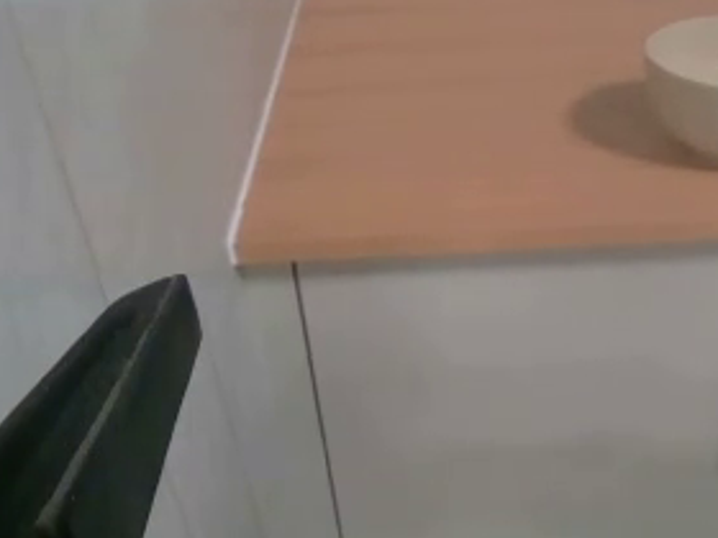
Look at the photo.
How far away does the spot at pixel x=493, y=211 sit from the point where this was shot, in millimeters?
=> Looks like 533 millimeters.
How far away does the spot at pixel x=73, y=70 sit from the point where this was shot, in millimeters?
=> Looks like 331 millimeters.
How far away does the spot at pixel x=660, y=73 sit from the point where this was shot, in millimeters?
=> Looks like 548 millimeters.
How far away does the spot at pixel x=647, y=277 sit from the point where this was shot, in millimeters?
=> Looks like 552 millimeters.
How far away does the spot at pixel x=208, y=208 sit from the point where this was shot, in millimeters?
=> Looks like 494 millimeters.
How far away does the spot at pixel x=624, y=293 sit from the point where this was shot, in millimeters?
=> Looks like 560 millimeters.
